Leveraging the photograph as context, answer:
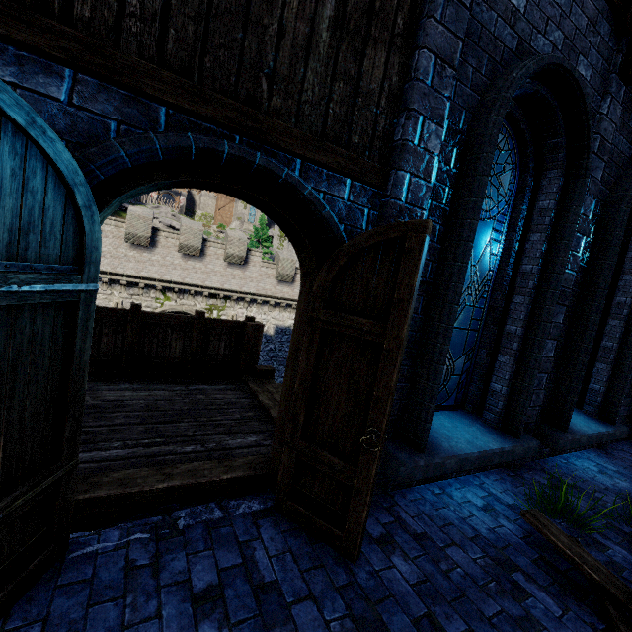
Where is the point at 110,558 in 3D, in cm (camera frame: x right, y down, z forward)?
(-141, 166, 216)

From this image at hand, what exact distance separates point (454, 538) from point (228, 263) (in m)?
21.7

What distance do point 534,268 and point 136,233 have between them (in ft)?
68.4

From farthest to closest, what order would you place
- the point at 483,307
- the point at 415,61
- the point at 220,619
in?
the point at 483,307 → the point at 415,61 → the point at 220,619

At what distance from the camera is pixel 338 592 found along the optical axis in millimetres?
2217

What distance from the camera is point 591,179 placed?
410cm

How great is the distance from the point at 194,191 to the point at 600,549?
7356 cm

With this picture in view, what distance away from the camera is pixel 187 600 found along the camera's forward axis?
1.98 metres

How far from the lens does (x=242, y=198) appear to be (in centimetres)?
261

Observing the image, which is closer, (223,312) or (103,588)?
(103,588)

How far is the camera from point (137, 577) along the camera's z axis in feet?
6.80

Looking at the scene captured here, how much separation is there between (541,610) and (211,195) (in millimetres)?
71000

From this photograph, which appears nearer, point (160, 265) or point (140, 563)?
point (140, 563)

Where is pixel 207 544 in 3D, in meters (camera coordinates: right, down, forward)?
(-0.82, 1.74, 2.41)

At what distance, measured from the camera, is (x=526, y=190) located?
410 centimetres

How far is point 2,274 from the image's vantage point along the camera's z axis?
138cm

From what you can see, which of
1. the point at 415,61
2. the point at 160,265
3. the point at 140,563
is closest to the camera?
the point at 140,563

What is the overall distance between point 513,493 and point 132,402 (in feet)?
16.8

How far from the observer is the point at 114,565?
2119 mm

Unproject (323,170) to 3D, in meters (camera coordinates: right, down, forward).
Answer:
(0.06, -1.17, 2.54)

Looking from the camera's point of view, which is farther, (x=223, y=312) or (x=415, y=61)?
(x=223, y=312)

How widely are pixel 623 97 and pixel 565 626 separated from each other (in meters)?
5.84

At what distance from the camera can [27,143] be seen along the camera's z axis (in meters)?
1.41
